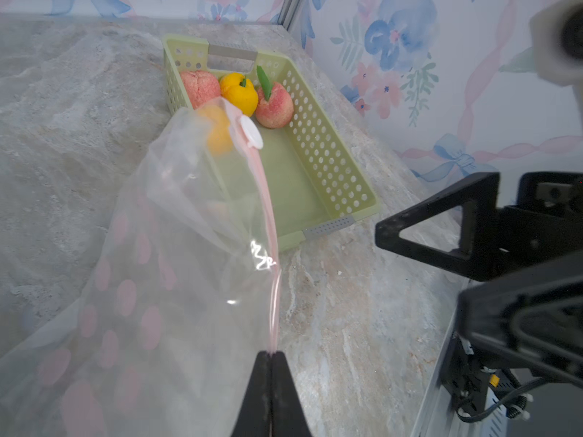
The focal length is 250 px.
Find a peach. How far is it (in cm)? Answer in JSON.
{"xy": [275, 110], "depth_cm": 39.6}
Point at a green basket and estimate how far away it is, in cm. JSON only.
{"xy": [321, 195], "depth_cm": 41.3}
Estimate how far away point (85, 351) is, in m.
0.21
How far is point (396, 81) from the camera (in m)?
0.58
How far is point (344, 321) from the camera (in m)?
0.33
